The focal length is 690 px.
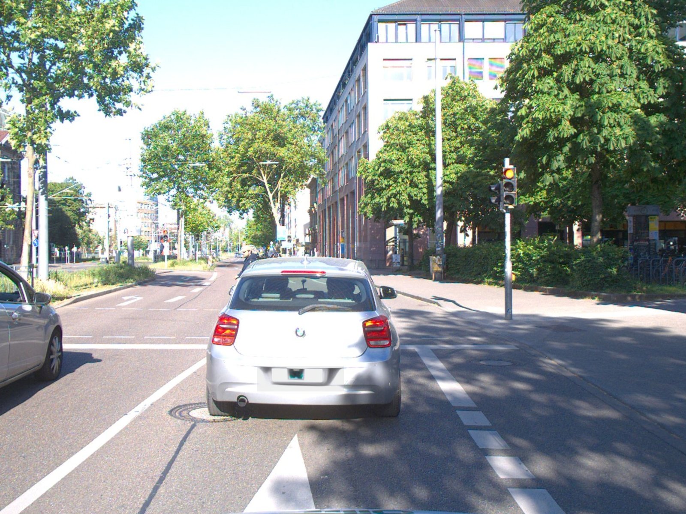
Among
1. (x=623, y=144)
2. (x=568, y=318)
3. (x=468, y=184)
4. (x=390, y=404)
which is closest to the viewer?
(x=390, y=404)

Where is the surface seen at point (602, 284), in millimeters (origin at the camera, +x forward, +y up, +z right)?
(20561, -761, 7603)

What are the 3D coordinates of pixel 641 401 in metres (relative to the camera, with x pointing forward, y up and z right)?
(7.04, -1.39, 2.99)

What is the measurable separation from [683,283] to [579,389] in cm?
1619

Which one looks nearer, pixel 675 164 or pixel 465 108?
pixel 675 164

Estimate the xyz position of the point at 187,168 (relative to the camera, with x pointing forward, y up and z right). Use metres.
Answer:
(60.25, 7.40, -13.61)

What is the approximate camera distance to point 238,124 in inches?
3071

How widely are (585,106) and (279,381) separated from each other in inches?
699

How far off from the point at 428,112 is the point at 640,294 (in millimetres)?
20890

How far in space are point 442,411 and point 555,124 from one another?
17.8 m

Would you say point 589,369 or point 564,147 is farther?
point 564,147

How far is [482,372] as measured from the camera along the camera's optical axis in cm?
874

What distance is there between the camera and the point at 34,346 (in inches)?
276

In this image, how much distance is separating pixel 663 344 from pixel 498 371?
3.72 metres

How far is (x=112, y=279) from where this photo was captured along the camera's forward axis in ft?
101

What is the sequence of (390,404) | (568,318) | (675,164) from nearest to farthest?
(390,404)
(568,318)
(675,164)

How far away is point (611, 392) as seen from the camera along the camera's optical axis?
301 inches

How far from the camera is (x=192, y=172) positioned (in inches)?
2322

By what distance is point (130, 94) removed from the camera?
18.7 metres

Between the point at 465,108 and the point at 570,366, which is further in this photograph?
the point at 465,108

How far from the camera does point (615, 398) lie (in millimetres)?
7363

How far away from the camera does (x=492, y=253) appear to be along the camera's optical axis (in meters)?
28.9

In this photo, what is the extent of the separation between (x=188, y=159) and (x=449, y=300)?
4253cm
